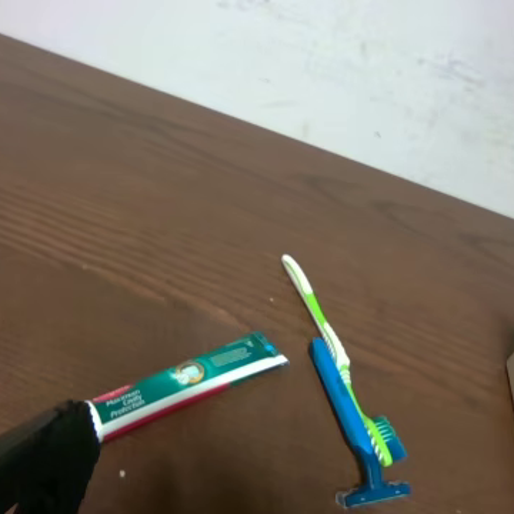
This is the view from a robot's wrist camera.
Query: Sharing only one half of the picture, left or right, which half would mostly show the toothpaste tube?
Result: left
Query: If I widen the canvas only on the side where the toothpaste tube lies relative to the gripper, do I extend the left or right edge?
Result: left
